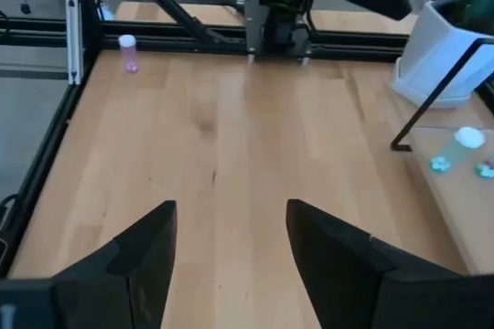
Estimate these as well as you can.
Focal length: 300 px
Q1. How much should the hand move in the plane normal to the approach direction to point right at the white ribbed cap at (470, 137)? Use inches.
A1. 11.3 in to the right; 1.4 in down

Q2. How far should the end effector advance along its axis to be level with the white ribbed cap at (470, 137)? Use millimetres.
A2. 226 mm

